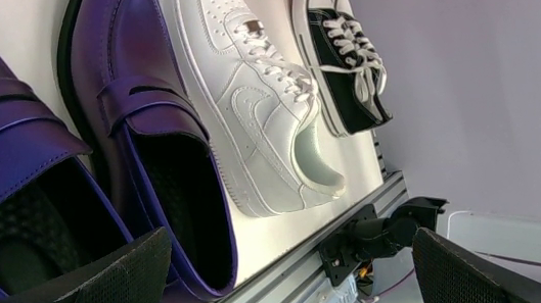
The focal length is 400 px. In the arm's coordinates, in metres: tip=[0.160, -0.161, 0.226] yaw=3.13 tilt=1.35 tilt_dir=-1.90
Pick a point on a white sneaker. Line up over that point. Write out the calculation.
White sneaker: at (254, 99)
Where the gripper would land: (30, 267)
Offset right in the picture ≈ 0.140 m
Offset up in the picture ≈ 0.170 m
Picture right, in the arm's axes = (cos(yaw), sin(yaw)) = (cos(3.13), sin(3.13)) = (-1.000, 0.012)
Picture up, in the arm's axes = (-sin(yaw), cos(yaw)) = (-0.012, -1.000)
Move = offset right · picture right + offset up · picture up = 0.140 · (-1.000, 0.012) + 0.170 · (-0.012, -1.000) = (-0.142, -0.168) m
Target = tip + move = (0.160, -0.161) + (-0.142, -0.168) = (0.018, -0.329) m
Length of the move = √((-0.142)² + (-0.168)²) = 0.220 m
Lined up already (within 0.02 m)? 0.220 ≥ 0.02, so no
